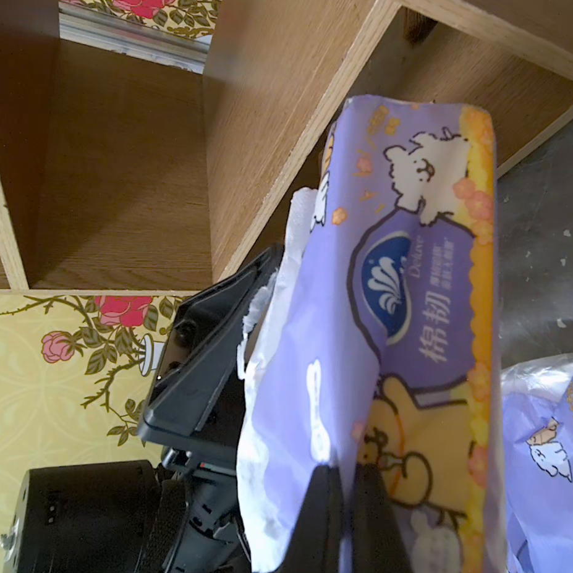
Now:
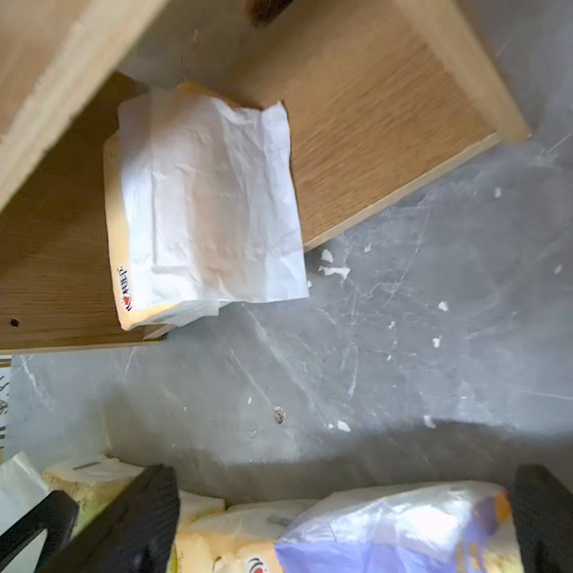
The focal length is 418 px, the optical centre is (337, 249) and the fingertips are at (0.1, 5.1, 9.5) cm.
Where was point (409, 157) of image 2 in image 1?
[528, 122]
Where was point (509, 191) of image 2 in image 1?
out of view
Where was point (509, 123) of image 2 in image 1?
out of view
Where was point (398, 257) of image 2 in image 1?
[530, 201]
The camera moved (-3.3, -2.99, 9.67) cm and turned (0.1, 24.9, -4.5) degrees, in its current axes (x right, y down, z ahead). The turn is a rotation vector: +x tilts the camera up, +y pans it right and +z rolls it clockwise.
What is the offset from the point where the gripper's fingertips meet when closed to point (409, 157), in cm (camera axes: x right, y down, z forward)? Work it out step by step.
Same point in image 1: (528, 122)
Lens distortion: small
With the camera's turn undone = (528, 122) rotated by (-0.1, -24.9, 4.5) degrees = (343, 142)
Disparity in x = 343 - 409 = -66 px
Pixels from centre = 343 - 337 = 6 px
Depth = (focal length * move right - pixels from centre * move ahead) / disparity = (418 * (-3.3) - 6 * 9.67) / (-66) = (-1379.4 - 58.02) / (-66) = -1437.42 / (-66) = 21.8 cm
Right of the camera ≈ 3.8 cm
Down from the camera ≈ -4.5 cm
Offset = (right, down, depth) - fingertips = (3.8, -4.5, 21.8) - (0.1, 5.1, 9.5) = (3.7, -9.6, 12.3) cm
Is that point where the fingertips would close? no
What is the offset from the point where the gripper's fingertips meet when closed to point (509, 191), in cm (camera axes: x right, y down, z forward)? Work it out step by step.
Same point in image 1: out of view, so can't triangulate
Depth by eye ≈ 20.2 cm
Right of the camera ≈ 8.3 cm
Down from the camera ≈ -2.6 cm
Offset = (right, down, depth) - fingertips = (8.3, -2.6, 20.2) - (0.1, 5.1, 9.5) = (8.2, -7.7, 10.7) cm
Is that point where the fingertips would close? no
